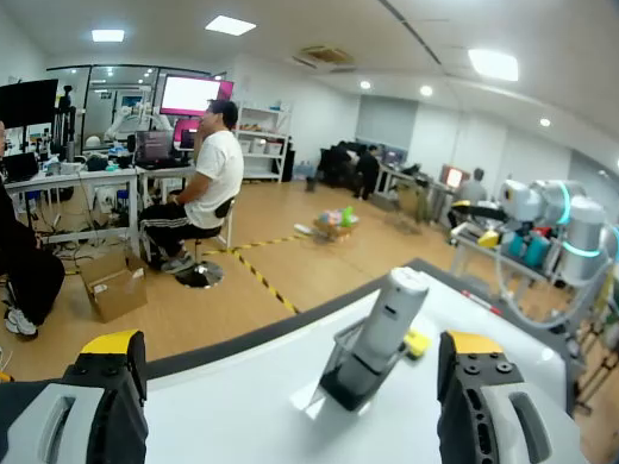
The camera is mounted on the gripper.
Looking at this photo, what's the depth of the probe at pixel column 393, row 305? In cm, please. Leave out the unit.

23.2

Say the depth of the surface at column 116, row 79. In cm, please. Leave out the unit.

326.7

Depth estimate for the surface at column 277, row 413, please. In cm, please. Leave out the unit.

25.7

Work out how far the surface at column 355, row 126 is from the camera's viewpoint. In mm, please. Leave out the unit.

5834

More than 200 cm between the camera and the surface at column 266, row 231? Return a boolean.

true

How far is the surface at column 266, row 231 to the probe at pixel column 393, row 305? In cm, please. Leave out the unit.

258.3

